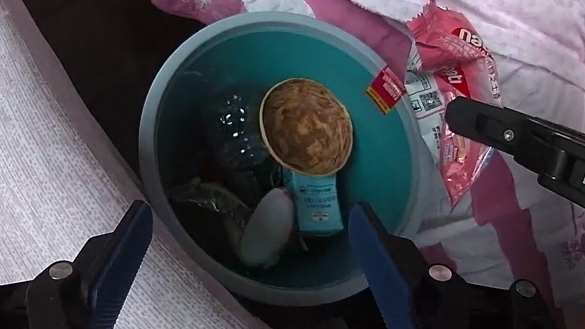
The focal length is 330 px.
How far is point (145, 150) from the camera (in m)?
0.206
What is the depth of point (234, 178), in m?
0.334
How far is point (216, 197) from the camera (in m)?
0.306
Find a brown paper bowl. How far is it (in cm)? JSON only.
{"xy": [306, 129], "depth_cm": 35.0}
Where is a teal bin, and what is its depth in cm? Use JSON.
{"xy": [252, 49], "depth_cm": 29.4}
